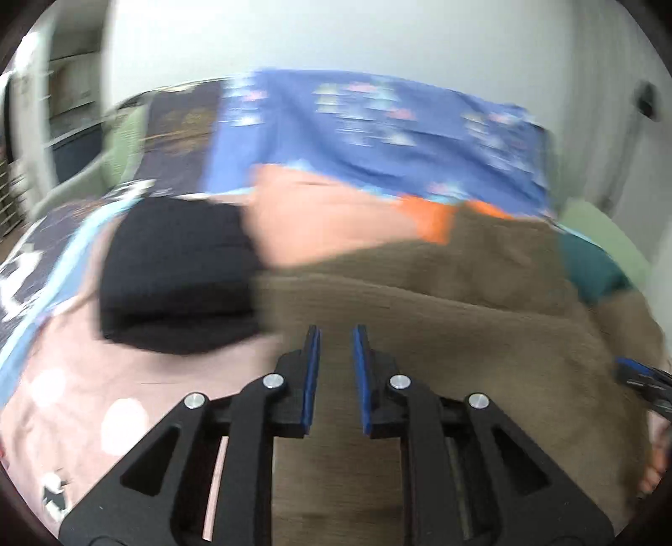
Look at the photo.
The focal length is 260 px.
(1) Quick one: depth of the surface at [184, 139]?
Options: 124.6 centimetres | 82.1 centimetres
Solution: 82.1 centimetres
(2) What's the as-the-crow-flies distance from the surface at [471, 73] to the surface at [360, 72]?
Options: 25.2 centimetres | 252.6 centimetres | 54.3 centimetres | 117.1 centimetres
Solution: 54.3 centimetres
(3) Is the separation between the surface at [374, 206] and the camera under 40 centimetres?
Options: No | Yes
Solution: Yes
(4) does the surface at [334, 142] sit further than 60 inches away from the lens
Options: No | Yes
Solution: No
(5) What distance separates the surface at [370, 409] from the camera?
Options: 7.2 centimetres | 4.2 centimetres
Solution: 7.2 centimetres
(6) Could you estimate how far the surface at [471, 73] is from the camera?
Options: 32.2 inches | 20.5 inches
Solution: 32.2 inches
